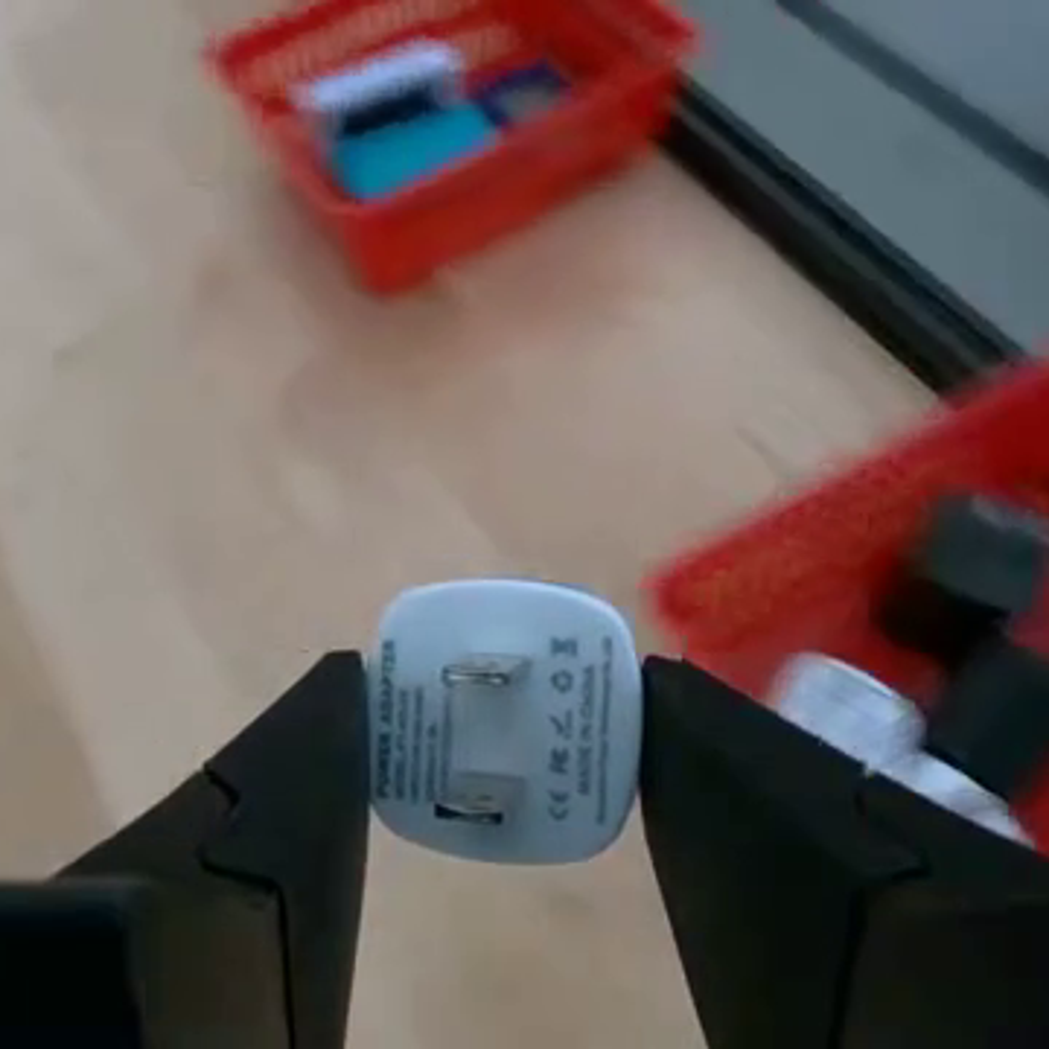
1. Okay, and how long is the small black cube at (980,558)?
A) 45 mm B) 25 mm
A
